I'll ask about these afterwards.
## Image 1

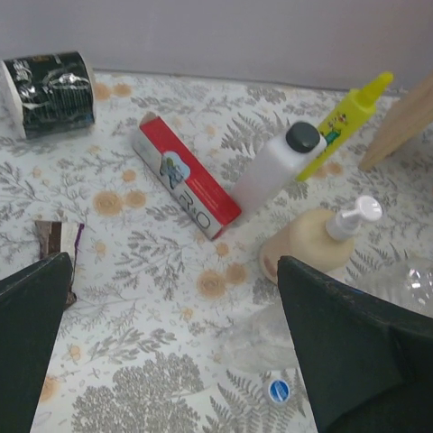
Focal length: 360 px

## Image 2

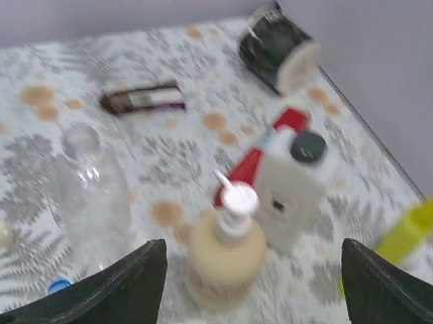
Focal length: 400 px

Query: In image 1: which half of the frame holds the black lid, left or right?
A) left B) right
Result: B) right
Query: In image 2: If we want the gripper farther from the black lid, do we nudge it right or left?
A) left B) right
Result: A) left
